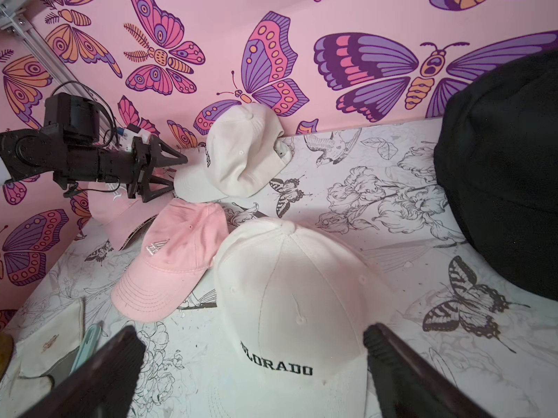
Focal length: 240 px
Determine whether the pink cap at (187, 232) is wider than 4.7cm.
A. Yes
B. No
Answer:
A
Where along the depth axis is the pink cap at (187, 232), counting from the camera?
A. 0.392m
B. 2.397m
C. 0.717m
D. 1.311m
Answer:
A
